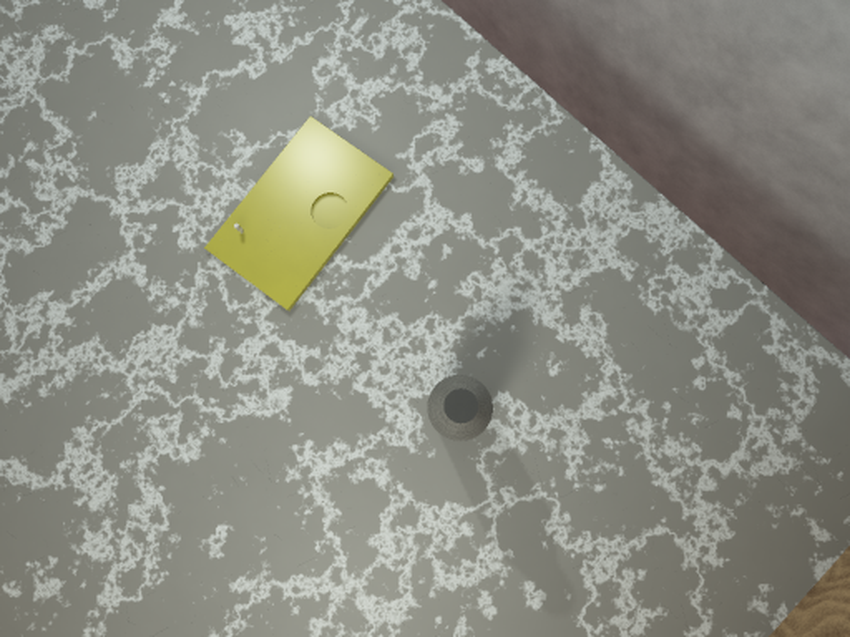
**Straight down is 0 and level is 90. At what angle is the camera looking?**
approximately 10 deg

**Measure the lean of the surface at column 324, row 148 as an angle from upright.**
approximately 90 deg

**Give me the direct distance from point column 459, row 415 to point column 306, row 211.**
approximately 345 millimeters

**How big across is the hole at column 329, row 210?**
approximately 45 millimeters

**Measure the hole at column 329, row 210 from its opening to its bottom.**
approximately 5 millimeters

